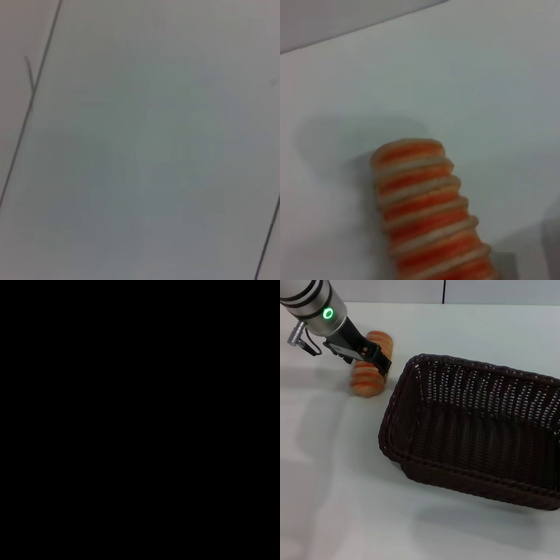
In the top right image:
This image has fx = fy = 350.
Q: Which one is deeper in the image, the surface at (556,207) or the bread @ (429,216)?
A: That would be the surface at (556,207).
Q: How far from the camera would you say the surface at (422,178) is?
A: Roughly 23.8 centimetres from the viewpoint.
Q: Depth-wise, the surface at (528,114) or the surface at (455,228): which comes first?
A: The surface at (455,228) is closer to the camera.
